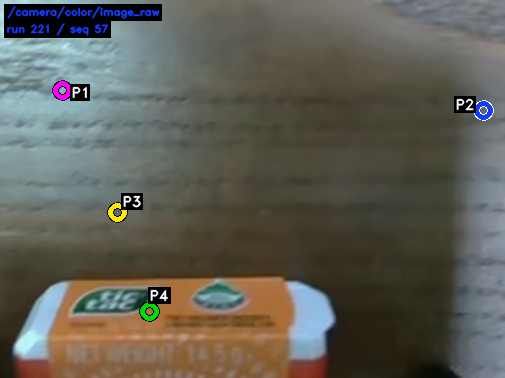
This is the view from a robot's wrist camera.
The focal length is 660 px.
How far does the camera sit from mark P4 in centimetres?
8.2 cm
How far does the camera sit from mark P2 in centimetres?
8.5 cm
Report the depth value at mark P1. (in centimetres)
8.0 cm
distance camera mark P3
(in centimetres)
8.6 cm
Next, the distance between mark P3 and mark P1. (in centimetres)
1.7 cm
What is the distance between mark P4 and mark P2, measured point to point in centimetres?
4.8 cm
